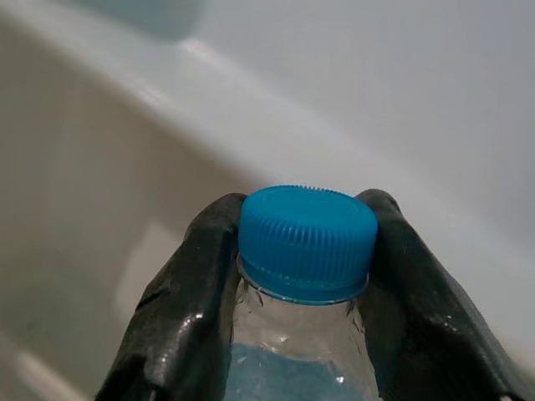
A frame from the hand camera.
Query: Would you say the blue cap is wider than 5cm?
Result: No
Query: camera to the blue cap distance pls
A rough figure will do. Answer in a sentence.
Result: The camera sees the blue cap at a depth of 6cm.
